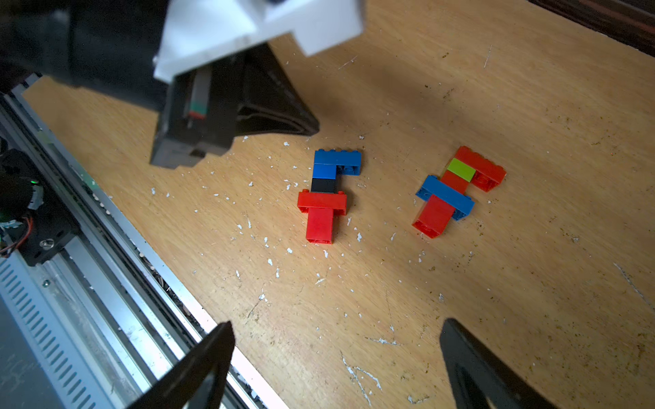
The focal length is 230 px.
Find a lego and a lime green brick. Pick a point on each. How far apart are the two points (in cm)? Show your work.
Lego: pixel (490, 173), depth ≈ 29.1 cm
Lime green brick: pixel (458, 166), depth ≈ 29.6 cm
Offset across the image ≈ 3.9 cm
Depth offset = 29.6 − 29.1 = 0.5 cm
Straight-line distance = √(offset across the image² + depth offset²) = √(3.9² + 0.5²) = 3.9 cm
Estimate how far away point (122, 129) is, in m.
0.39
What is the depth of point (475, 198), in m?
0.31
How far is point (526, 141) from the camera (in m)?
0.33
